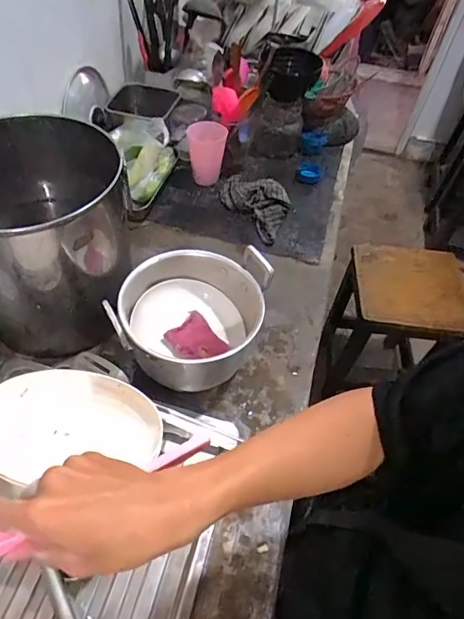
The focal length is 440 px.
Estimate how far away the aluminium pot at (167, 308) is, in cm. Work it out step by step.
Endpoints: (102, 307), (265, 307)
Physical size ~ 25.5 cm
Size in the image = 265 - 102 = 163 px
Depth = focal length * physical size / size in the image = 440 * 25.5 / 163 = 68.8 cm
